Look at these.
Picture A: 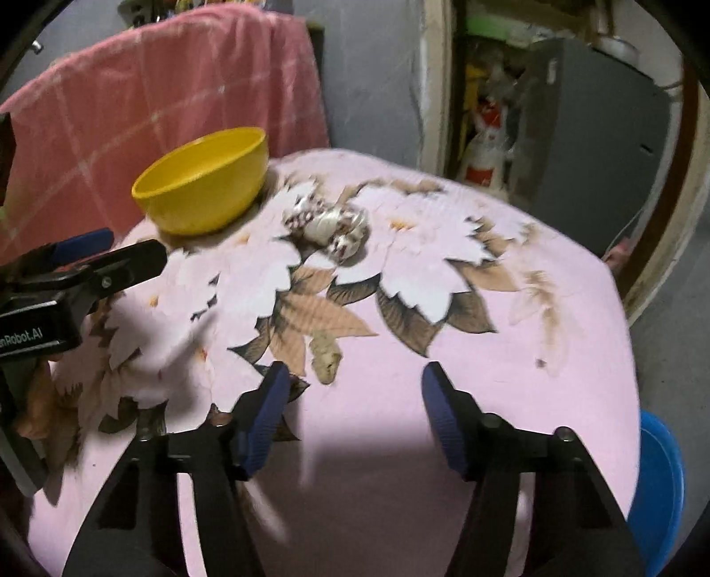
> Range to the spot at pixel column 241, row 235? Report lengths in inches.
8.0 inches.
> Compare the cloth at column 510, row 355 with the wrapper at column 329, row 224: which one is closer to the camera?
The cloth.
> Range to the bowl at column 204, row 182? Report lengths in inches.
6.5 inches.
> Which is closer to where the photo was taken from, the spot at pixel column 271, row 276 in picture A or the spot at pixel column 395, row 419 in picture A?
The spot at pixel column 395, row 419 in picture A.
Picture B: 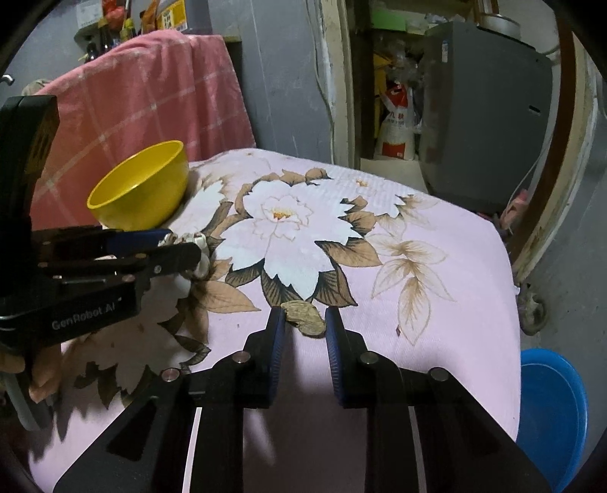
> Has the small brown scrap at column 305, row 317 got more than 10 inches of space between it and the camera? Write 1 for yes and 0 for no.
0
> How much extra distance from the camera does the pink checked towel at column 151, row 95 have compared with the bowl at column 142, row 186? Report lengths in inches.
3.0 inches.
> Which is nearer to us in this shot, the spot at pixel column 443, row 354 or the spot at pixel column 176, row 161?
The spot at pixel column 443, row 354.
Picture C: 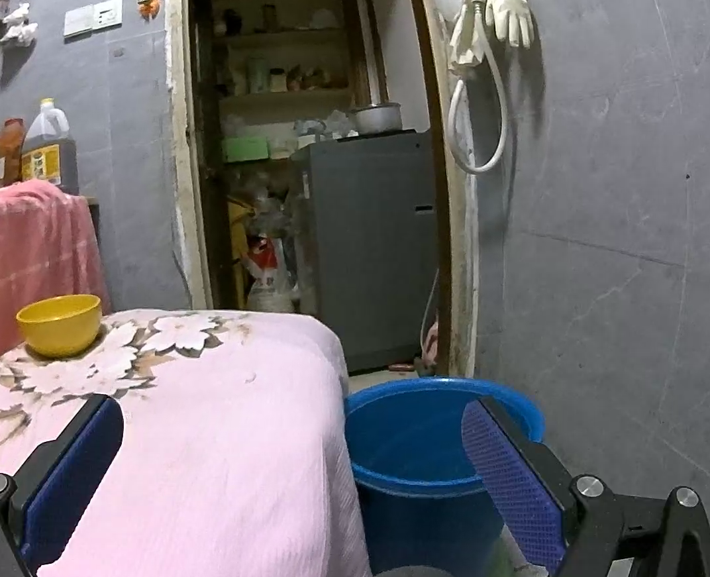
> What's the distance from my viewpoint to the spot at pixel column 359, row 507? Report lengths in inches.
13.6 inches.
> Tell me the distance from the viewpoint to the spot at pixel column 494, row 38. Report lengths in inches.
33.9 inches.
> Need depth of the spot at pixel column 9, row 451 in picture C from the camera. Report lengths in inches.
9.4 inches.
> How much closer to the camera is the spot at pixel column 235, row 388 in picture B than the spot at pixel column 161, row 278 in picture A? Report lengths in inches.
4.7 inches.
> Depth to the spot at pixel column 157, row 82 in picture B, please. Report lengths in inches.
9.7 inches.
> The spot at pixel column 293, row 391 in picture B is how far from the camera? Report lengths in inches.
4.0 inches.
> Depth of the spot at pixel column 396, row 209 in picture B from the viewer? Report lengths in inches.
6.6 inches.
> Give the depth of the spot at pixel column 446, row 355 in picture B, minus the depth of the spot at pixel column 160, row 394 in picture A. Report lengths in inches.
-0.9 inches.
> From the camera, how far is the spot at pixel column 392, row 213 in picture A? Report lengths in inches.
6.7 inches.
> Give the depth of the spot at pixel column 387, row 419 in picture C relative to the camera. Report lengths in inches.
22.5 inches.
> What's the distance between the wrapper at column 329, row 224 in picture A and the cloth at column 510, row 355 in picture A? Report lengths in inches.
4.6 inches.
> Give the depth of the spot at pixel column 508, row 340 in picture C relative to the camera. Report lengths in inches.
43.4 inches.
